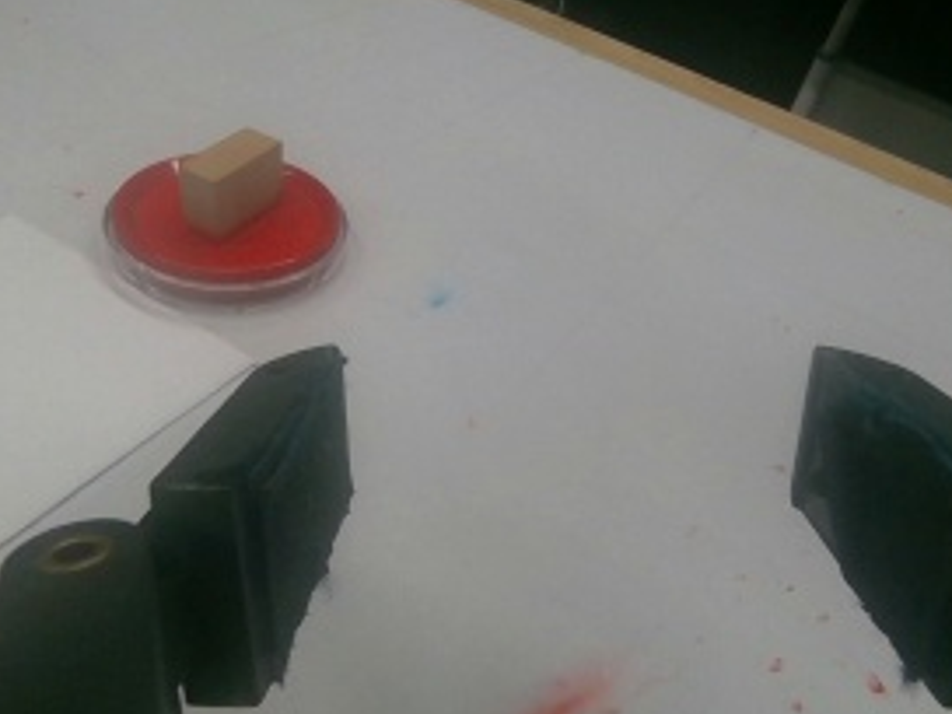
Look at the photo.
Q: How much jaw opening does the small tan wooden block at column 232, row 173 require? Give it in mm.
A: 25
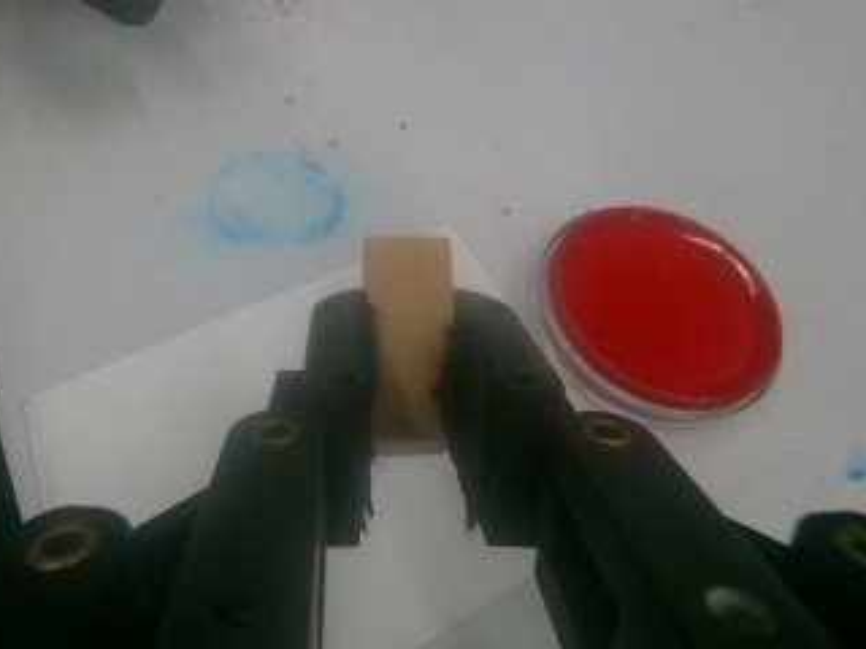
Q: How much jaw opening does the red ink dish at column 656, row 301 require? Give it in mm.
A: 78
